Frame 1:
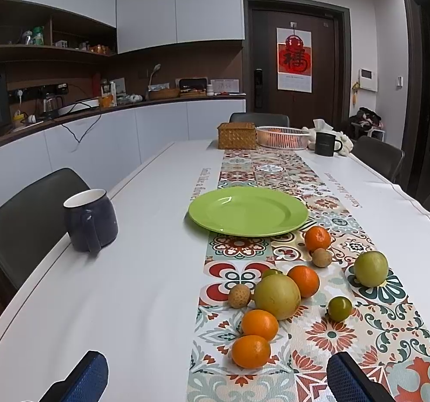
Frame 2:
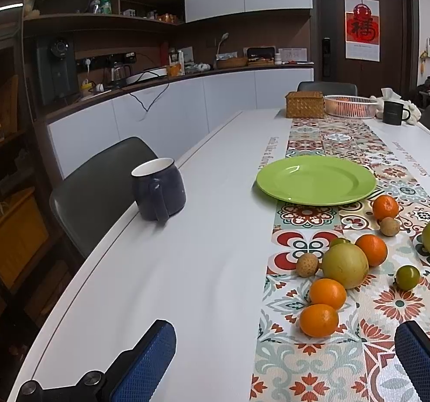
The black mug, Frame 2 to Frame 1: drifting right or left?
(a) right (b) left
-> (b)
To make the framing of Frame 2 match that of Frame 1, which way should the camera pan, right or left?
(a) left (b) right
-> (b)
